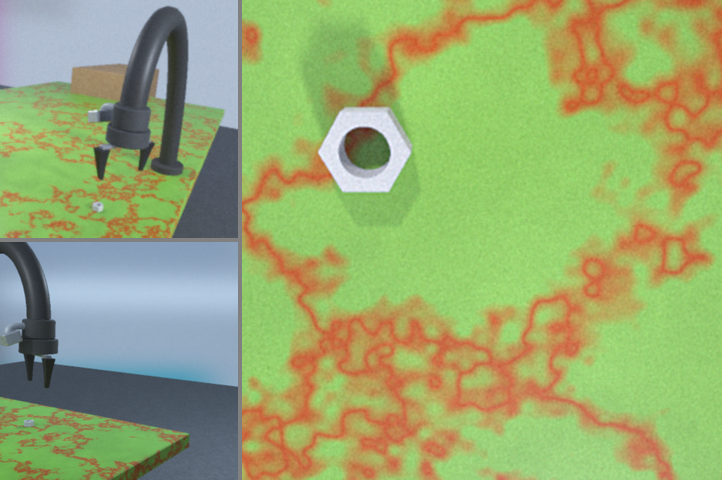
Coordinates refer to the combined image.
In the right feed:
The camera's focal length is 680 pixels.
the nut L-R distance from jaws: Left: 29 millimeters
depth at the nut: 166 millimeters
